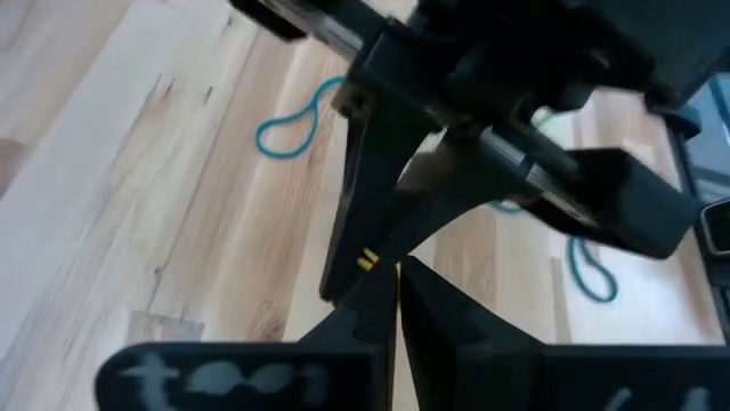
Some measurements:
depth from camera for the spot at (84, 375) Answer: 18.6 cm.
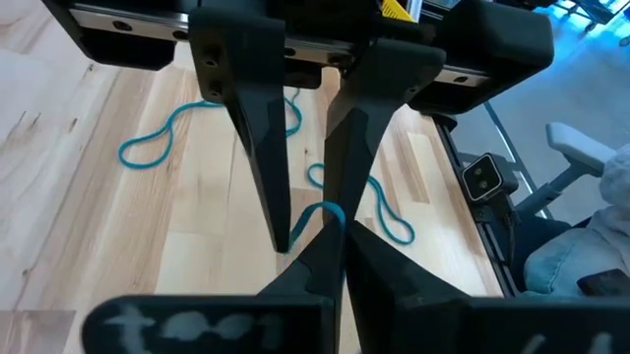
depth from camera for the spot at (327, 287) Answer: 6.2 cm.
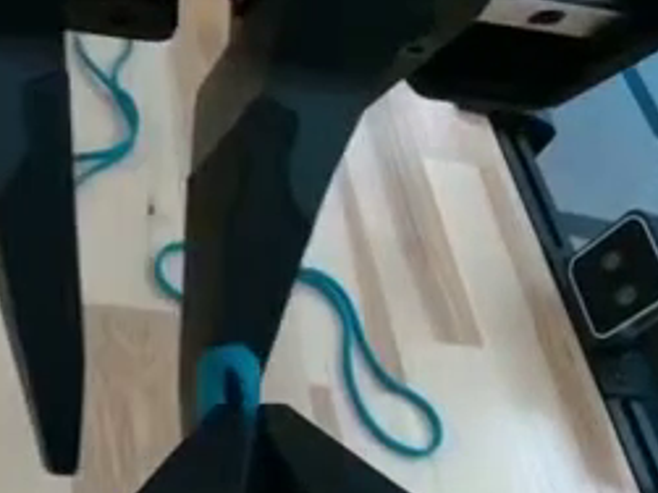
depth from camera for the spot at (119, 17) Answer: 15.4 cm.
